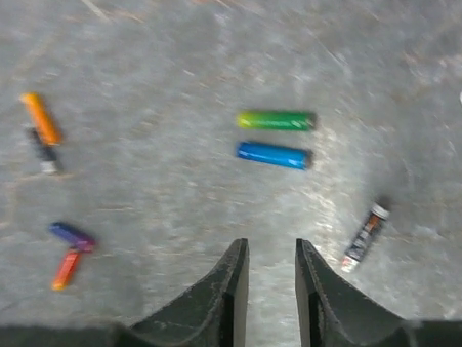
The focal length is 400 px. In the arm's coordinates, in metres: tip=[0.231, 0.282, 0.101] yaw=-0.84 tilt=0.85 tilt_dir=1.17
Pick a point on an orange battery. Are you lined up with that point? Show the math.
Orange battery: at (41, 117)
Going straight down, the gripper lands at: (337, 214)
Offset right in the image ≈ -0.231 m
Offset up in the image ≈ 0.060 m
Image right, in the arm's axes = (cos(yaw), sin(yaw)) = (cos(-0.84), sin(-0.84)) = (0.667, -0.745)
Image up, in the arm's axes = (-sin(yaw), cos(yaw)) = (0.745, 0.667)
Move = offset right × image right + offset up × image up = -0.231 × (0.667, -0.745) + 0.060 × (0.745, 0.667) = (-0.109, 0.212) m
New position = tip + move = (0.231, 0.282) + (-0.109, 0.212) = (0.122, 0.494) m
Length of the move = √((-0.109)² + 0.212²) = 0.238 m
Lined up (within 0.02 m)? 0.238 ≥ 0.02, so no
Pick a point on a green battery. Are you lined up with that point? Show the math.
Green battery: at (276, 119)
Going straight down, the gripper lands at: (337, 214)
Offset right in the image ≈ -0.033 m
Offset up in the image ≈ 0.052 m
Image right, in the arm's axes = (cos(yaw), sin(yaw)) = (cos(-0.84), sin(-0.84)) = (0.667, -0.745)
Image up, in the arm's axes = (-sin(yaw), cos(yaw)) = (0.745, 0.667)
Move = offset right × image right + offset up × image up = -0.033 × (0.667, -0.745) + 0.052 × (0.745, 0.667) = (0.017, 0.059) m
New position = tip + move = (0.231, 0.282) + (0.017, 0.059) = (0.248, 0.341) m
Length of the move = √(0.017² + 0.059²) = 0.061 m
Lined up (within 0.02 m)? 0.061 ≥ 0.02, so no
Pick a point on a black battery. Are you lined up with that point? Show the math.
Black battery: at (365, 235)
Going straight down, the gripper lands at: (337, 214)
Offset right in the image ≈ 0.015 m
Offset up in the image ≈ -0.011 m
Image right, in the arm's axes = (cos(yaw), sin(yaw)) = (cos(-0.84), sin(-0.84)) = (0.667, -0.745)
Image up, in the arm's axes = (-sin(yaw), cos(yaw)) = (0.745, 0.667)
Move = offset right × image right + offset up × image up = 0.015 × (0.667, -0.745) + (-0.011) × (0.745, 0.667) = (0.002, -0.019) m
New position = tip + move = (0.231, 0.282) + (0.002, -0.019) = (0.233, 0.263) m
Length of the move = √(0.002² + (-0.019)²) = 0.019 m
Lined up (within 0.02 m)? 0.019 < 0.02, so yes
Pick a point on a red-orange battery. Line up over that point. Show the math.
Red-orange battery: at (66, 268)
Going straight down, the gripper lands at: (337, 214)
Offset right in the image ≈ -0.221 m
Offset up in the image ≈ -0.058 m
Image right, in the arm's axes = (cos(yaw), sin(yaw)) = (cos(-0.84), sin(-0.84)) = (0.667, -0.745)
Image up, in the arm's axes = (-sin(yaw), cos(yaw)) = (0.745, 0.667)
Move = offset right × image right + offset up × image up = -0.221 × (0.667, -0.745) + (-0.058) × (0.745, 0.667) = (-0.191, 0.126) m
New position = tip + move = (0.231, 0.282) + (-0.191, 0.126) = (0.040, 0.408) m
Length of the move = √((-0.191)² + 0.126²) = 0.229 m
Lined up before the move (within 0.02 m)? 0.229 ≥ 0.02, so no
